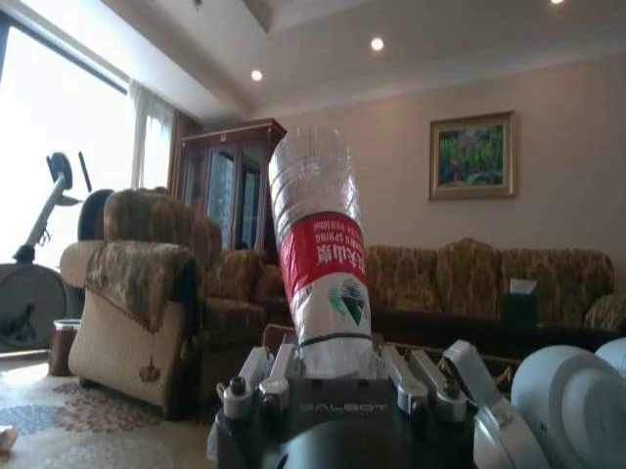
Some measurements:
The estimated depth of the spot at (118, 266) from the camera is 1.6 m.
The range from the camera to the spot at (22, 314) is 2.4 m.
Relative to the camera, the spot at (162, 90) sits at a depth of 4.0 m.
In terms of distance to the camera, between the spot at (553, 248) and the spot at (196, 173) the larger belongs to the spot at (196, 173).
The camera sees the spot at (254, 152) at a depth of 3.9 m.
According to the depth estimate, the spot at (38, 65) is 3.3 m from the camera.
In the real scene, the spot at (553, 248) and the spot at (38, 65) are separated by 5.1 m, point to point.
